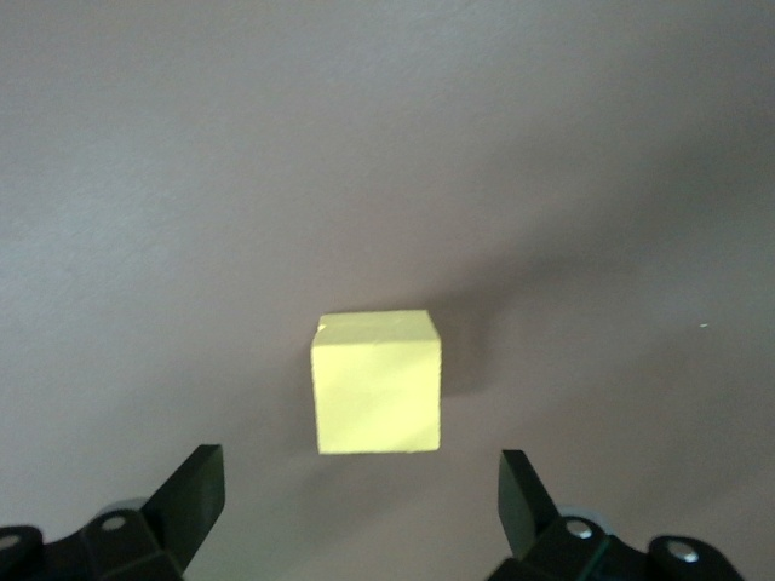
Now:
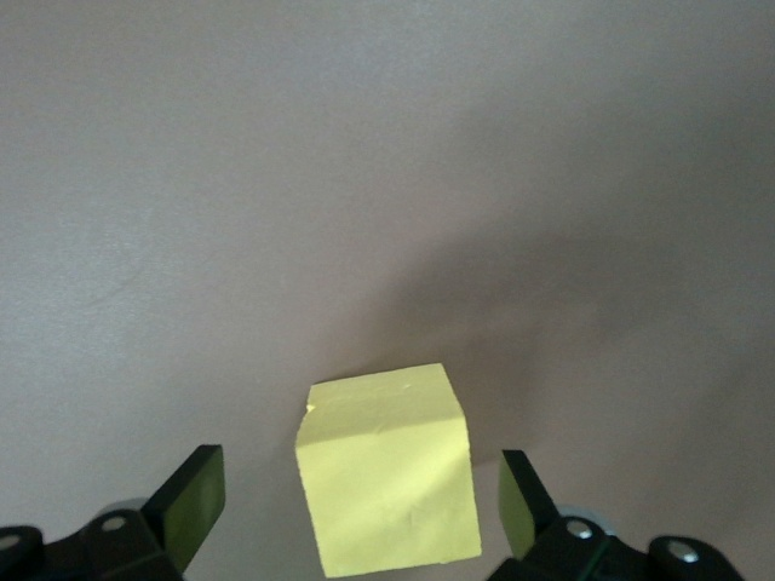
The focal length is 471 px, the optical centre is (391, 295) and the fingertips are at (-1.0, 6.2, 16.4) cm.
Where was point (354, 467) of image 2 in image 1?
[353, 368]
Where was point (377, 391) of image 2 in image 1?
[375, 321]
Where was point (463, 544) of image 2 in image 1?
[425, 439]
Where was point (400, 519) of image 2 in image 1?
[382, 413]
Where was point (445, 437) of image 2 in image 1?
[424, 353]
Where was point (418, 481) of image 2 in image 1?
[399, 384]
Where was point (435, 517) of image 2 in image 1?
[408, 415]
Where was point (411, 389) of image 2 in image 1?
[401, 322]
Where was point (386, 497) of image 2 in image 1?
[374, 394]
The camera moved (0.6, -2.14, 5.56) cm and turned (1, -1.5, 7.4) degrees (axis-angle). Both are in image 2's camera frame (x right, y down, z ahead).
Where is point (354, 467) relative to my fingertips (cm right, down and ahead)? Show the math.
Same point in image 1: (353, 368)
Lens distortion: small
Corrected for the turn = (353, 368) rotated by (-1, 1.5, -7.4) degrees = (376, 380)
Shift in y = 380 - 467 = -87 px
Pixels from centre = 380 - 295 = 85 px
Depth = (focal length * move down - pixels from centre * move ahead) / shift = (471 * (-2.14) - 85 * 5.56) / (-87) = (-1007.94 - 472.6) / (-87) = -1480.54 / (-87) = 17.0 cm
Right of the camera = (x - centre x) * depth / focal length = (354 - 391) * 17.0 / 471 = -1.3 cm
Down from the camera = (y - centre y) * depth / focal length = (467 - 295) * 17.0 / 471 = 6.2 cm
From the fingertips = (right, down, depth) - fingertips = (-1.3, 6.2, 17.0) - (-1.0, 6.2, 16.4) = (-0.3, 0.0, 0.6) cm
Between the fingers? maybe
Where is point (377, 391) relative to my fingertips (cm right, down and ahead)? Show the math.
Same point in image 1: (375, 321)
Lens distortion: small
Corrected for the turn = (375, 321) rotated by (-1, 1.5, -7.4) degrees = (391, 330)
Shift in y = 330 - 391 = -61 px
Pixels from centre = 330 - 295 = 35 px
Depth = (focal length * move down - pixels from centre * move ahead) / shift = (471 * (-2.14) - 35 * 5.56) / (-61) = (-1007.94 - 194.6) / (-61) = -1202.54 / (-61) = 19.7 cm
Right of the camera = (x - centre x) * depth / focal length = (377 - 391) * 19.7 / 471 = -0.6 cm
Down from the camera = (y - centre y) * depth / focal length = (391 - 295) * 19.7 / 471 = 4.0 cm
From the fingertips = (right, down, depth) - fingertips = (-0.6, 4.0, 19.7) - (-1.0, 6.2, 16.4) = (0.4, -2.2, 3.3) cm
Between the fingers? no
